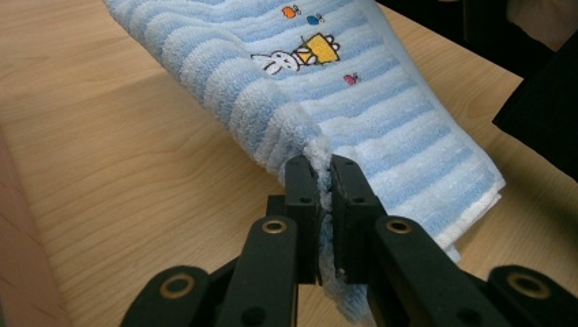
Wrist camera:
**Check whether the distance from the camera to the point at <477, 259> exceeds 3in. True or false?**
True.

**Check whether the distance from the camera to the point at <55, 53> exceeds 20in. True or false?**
False.

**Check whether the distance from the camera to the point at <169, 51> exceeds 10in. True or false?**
False.

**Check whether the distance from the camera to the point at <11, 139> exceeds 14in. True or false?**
False.

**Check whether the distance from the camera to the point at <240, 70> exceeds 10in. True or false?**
False.

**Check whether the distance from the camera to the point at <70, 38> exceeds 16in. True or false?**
False.

